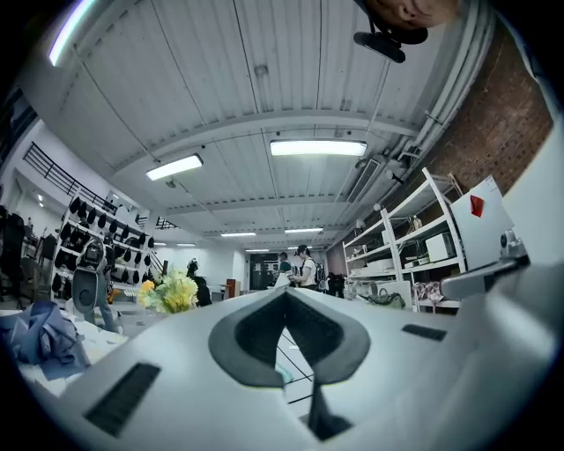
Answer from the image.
the spot at pixel (261, 196) depth (from camera)	3.05 m
camera range to the spot at pixel (359, 299)	2.38 m
more distant: the spot at pixel (397, 234) or the spot at pixel (358, 241)	the spot at pixel (358, 241)
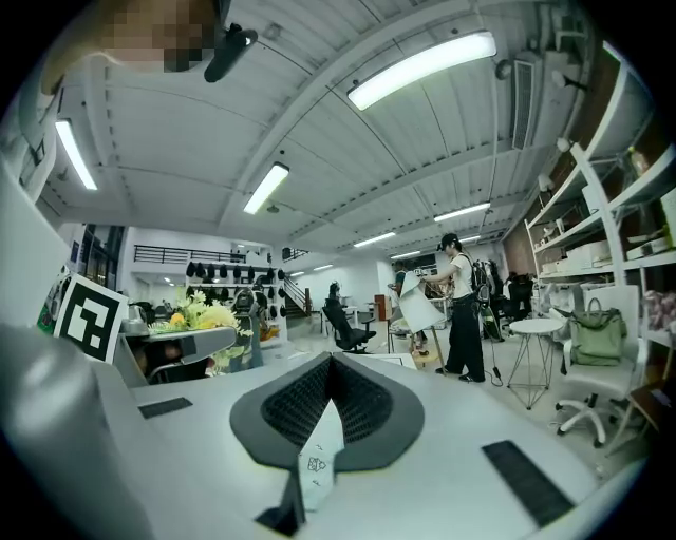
the spot at pixel (337, 216) depth (from camera)	3.16 m
camera range to the spot at pixel (326, 344)	3.30 m
more distant: the spot at pixel (319, 333) or the spot at pixel (238, 223)	the spot at pixel (319, 333)
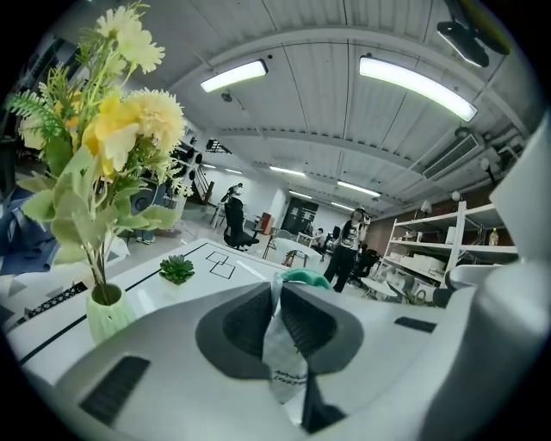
the spot at pixel (375, 268) depth (from camera)	2.80 m
camera range to the spot at pixel (225, 132)	3.14 m
more distant: the spot at pixel (385, 140) or the spot at pixel (384, 288)	the spot at pixel (385, 140)
